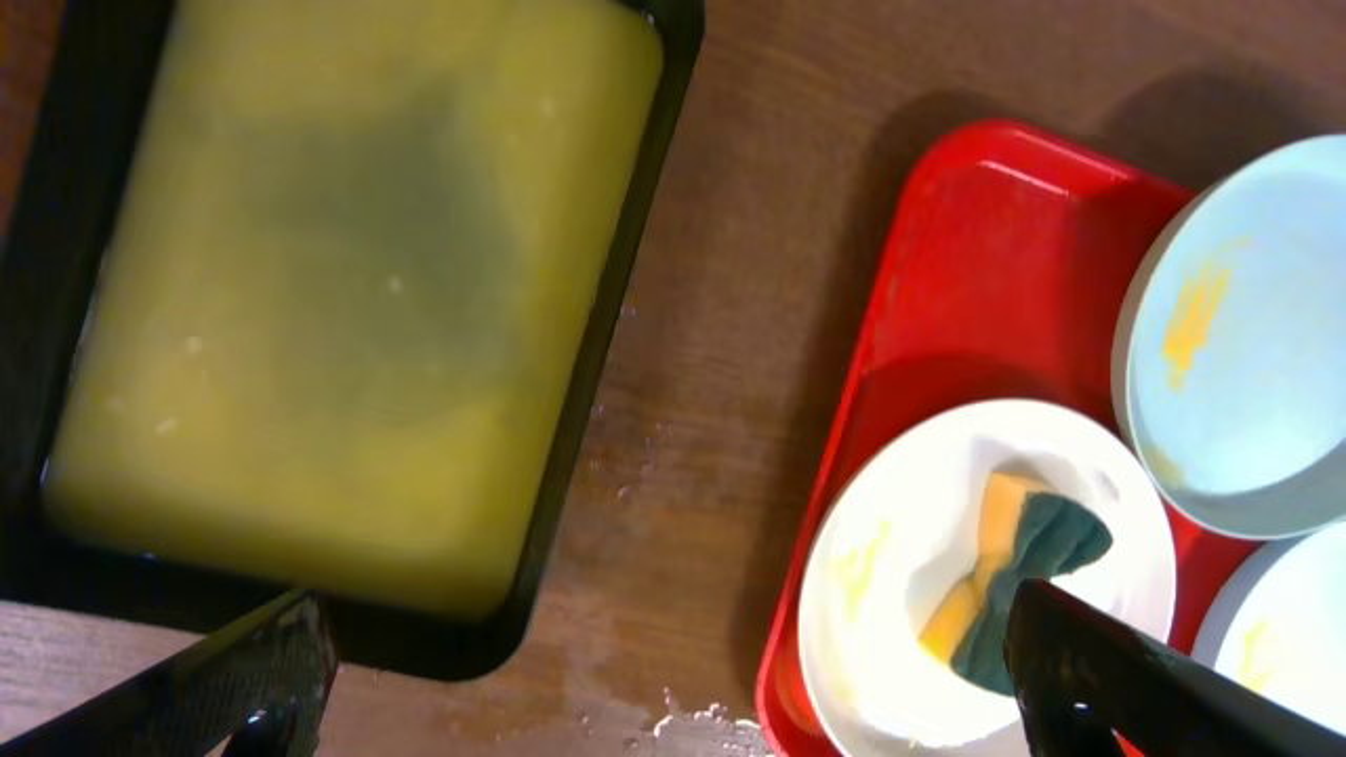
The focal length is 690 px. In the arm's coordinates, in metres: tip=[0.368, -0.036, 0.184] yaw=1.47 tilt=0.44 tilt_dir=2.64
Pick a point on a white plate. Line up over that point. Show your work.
White plate: pixel (894, 703)
Going straight down, the gripper lands at: (588, 435)
Offset right in the image ≈ 0.142 m
Offset up in the image ≈ -0.127 m
Image right, in the arm's axes = (cos(yaw), sin(yaw)) = (cos(1.47), sin(1.47)) = (0.101, 0.995)
Image up, in the arm's axes = (-sin(yaw), cos(yaw)) = (-0.995, 0.101)
Move = offset right · image right + offset up · image up = 0.142 · (0.101, 0.995) + (-0.127) · (-0.995, 0.101) = (0.141, 0.128) m
Goal = tip + move = (0.368, -0.036) + (0.141, 0.128) = (0.509, 0.092) m
Distance to move = √(0.141² + 0.128²) = 0.190 m
Lined up before the move (within 0.02 m)? 0.190 ≥ 0.02, so no
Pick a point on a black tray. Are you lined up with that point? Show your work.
Black tray: pixel (57, 575)
Going straight down, the gripper lands at: (588, 435)
Offset right in the image ≈ -0.183 m
Offset up in the image ≈ -0.044 m
Image right, in the arm's axes = (cos(yaw), sin(yaw)) = (cos(1.47), sin(1.47)) = (0.101, 0.995)
Image up, in the arm's axes = (-sin(yaw), cos(yaw)) = (-0.995, 0.101)
Move = offset right · image right + offset up · image up = -0.183 · (0.101, 0.995) + (-0.044) · (-0.995, 0.101) = (0.025, -0.187) m
Goal = tip + move = (0.368, -0.036) + (0.025, -0.187) = (0.393, -0.223) m
Distance to move = √(0.025² + (-0.187)²) = 0.189 m
Lined up (within 0.02 m)? 0.189 ≥ 0.02, so no
